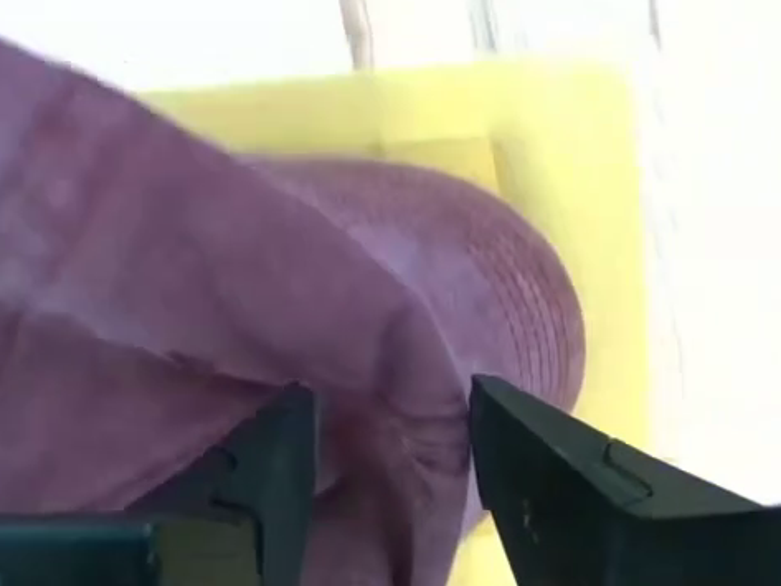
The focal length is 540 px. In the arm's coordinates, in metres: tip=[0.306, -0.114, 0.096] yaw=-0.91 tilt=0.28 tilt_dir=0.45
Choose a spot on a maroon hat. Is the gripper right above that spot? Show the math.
Maroon hat: pixel (101, 326)
Spot straight below the gripper: (389, 391)
Error right in the image: about -0.064 m
Error up in the image: about 0.012 m
Image right, in the arm's axes = (cos(yaw), sin(yaw)) = (cos(-0.91), sin(-0.91)) = (0.614, -0.790)
Image up, in the arm's axes = (-sin(yaw), cos(yaw)) = (0.790, 0.614)
Move = error right * image right + error up * image up = -0.064 * (0.614, -0.790) + 0.012 * (0.790, 0.614) = (-0.030, 0.058) m
Goal = tip + move = (0.306, -0.114) + (-0.030, 0.058) = (0.276, -0.056) m
Distance to move = sqrt((-0.030)^2 + 0.058^2) = 0.065 m
Lined up (within 0.02 m)? 0.065 >= 0.02, so no
